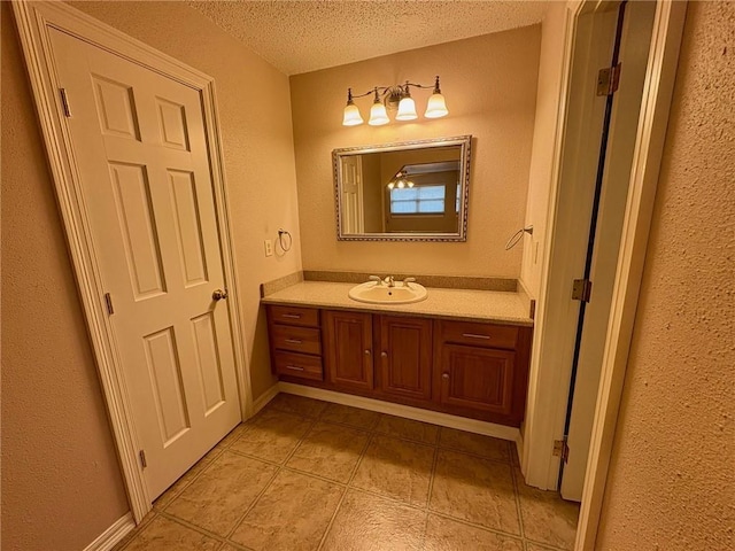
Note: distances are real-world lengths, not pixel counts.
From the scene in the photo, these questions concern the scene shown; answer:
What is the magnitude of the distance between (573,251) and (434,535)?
1.33 meters

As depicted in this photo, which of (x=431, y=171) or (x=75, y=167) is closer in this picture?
(x=75, y=167)

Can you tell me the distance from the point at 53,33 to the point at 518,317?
7.26 ft

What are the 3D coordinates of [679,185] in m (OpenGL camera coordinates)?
(0.51, 0.15, -0.49)

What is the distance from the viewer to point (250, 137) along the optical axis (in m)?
1.91

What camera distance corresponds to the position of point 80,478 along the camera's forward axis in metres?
1.15

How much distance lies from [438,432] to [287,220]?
1819mm

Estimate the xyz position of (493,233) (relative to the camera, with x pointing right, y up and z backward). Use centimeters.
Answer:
(85, 28, -201)

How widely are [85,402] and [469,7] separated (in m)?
2.53

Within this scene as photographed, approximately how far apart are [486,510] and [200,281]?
1.83 meters

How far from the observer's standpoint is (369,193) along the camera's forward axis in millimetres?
2238

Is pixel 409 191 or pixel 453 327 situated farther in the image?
pixel 409 191

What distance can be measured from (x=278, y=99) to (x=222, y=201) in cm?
96

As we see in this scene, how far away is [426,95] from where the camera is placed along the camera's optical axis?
1975 mm

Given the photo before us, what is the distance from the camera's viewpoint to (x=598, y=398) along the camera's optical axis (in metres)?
0.72

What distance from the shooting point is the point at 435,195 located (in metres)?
2.08

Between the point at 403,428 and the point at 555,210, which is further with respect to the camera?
the point at 403,428

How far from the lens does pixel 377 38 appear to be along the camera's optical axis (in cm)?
180

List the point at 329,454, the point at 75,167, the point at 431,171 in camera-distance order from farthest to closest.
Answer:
the point at 431,171 > the point at 329,454 > the point at 75,167

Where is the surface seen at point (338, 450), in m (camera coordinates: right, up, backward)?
(-0.17, -1.03, -1.76)

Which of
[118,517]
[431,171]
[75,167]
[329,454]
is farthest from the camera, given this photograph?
[431,171]

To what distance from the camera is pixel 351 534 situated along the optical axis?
1294 mm

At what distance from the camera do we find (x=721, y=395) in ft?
1.31
